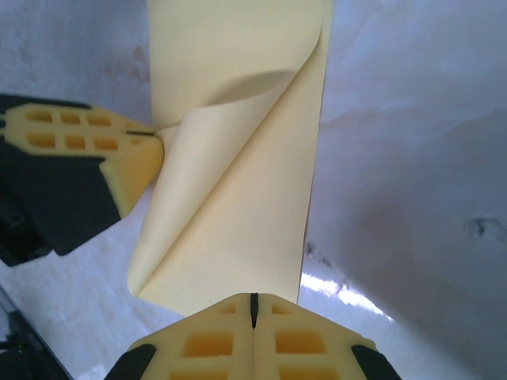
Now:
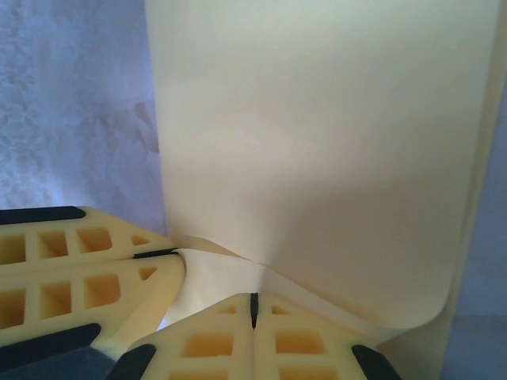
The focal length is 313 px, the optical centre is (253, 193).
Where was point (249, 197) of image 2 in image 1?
[212, 92]
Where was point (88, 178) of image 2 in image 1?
hidden
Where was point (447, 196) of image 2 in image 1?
[316, 52]
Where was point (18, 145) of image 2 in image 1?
hidden
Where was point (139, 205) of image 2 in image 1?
hidden
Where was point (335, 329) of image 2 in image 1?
on the gripper
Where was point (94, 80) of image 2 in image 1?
[101, 39]
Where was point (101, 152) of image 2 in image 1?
[104, 97]
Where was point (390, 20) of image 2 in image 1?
out of view
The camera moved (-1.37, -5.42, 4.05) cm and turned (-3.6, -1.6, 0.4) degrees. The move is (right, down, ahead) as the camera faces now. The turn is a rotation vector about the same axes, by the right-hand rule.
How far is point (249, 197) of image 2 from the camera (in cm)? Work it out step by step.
In image 1: (212, 92)
Lens distortion: small
With the camera's turn undone = (212, 92) rotated by (3.6, 1.6, -0.4) degrees = (219, 70)
Disparity in y = 70 − 197 = -127 px
Pixels from centre = 70 − 193 = -123 px
Depth = (focal length × move down − pixels from centre × move ahead) ÷ disparity = (313 × (-5.42) − (-123) × 4.05) ÷ (-127) = (-1696.46 − (-498.15)) ÷ (-127) = -1198.31 ÷ (-127) = 9.4 cm
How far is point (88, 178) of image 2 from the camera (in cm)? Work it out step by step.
In image 1: hidden, so can't triangulate
Depth by eye ≈ 17.8 cm
